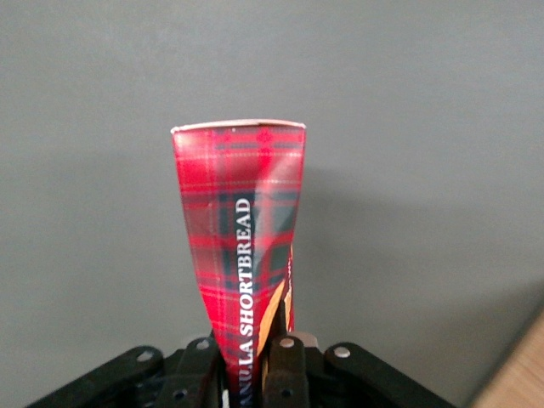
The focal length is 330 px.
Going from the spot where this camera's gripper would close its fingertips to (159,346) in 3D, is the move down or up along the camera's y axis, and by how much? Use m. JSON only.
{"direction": "down", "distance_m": 0.126}

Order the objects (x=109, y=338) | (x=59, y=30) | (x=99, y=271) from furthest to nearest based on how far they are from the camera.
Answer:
(x=109, y=338)
(x=99, y=271)
(x=59, y=30)

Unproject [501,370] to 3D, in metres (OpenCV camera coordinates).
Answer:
(0.325, 0.231, 0.469)

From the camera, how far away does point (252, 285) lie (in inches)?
4.06

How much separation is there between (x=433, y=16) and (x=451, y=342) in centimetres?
40.7

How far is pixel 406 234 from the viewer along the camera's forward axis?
1.313ft

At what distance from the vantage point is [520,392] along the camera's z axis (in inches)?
17.21

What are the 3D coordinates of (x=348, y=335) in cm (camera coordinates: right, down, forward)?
(9.8, 16.9, 43.9)

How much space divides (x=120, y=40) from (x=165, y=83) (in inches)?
2.21

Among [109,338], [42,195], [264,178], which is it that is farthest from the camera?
[109,338]

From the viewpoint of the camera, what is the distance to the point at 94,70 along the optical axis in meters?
0.33

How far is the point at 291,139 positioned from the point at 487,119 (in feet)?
1.20

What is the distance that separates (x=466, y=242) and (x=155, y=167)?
0.38 m

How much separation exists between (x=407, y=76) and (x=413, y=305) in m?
0.28

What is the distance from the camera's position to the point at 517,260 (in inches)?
16.58

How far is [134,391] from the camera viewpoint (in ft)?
0.34

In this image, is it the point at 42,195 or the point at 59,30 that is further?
the point at 42,195

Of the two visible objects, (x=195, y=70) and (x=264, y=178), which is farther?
(x=195, y=70)

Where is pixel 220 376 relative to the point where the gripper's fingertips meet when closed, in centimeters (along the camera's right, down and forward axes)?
(-0.7, 0.8, -4.6)

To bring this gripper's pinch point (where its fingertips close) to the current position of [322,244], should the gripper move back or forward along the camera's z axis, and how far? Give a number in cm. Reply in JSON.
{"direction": "forward", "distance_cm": 23.3}

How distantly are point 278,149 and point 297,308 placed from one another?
0.36m

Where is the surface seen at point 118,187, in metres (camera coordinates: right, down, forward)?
(-0.171, -0.023, 0.361)

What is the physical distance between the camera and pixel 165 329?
0.42 metres

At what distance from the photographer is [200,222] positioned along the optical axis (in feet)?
0.32

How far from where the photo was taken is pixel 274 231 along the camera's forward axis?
0.10 metres

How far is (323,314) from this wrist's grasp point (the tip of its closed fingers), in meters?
0.29

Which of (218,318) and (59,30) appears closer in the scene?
(218,318)
